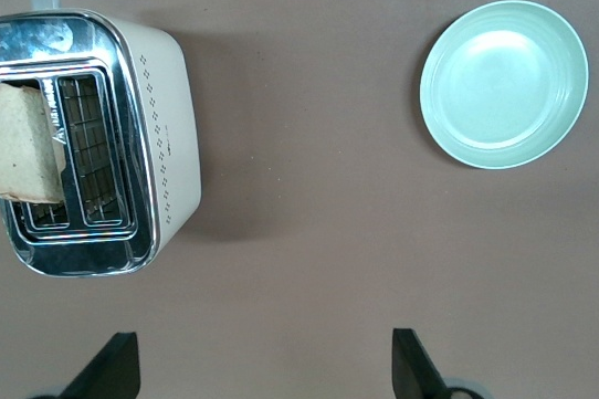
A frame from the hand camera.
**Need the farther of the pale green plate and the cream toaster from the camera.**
pale green plate

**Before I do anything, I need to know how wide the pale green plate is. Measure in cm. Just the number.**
20.3

